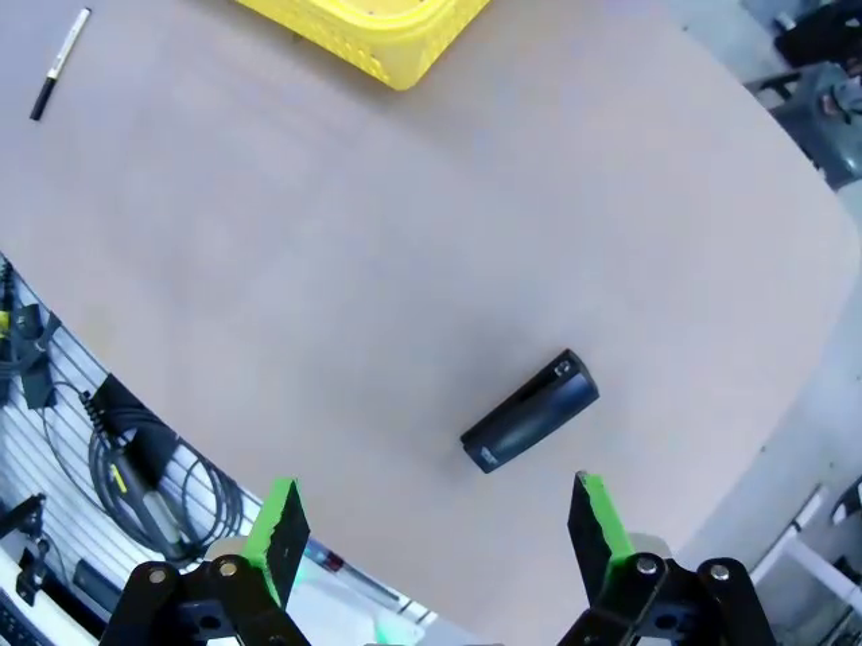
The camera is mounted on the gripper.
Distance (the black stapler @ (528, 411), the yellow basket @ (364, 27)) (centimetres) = 27.8
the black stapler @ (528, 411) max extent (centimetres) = 11.3
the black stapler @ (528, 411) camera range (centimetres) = 35.6
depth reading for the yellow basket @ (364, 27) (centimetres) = 18.5
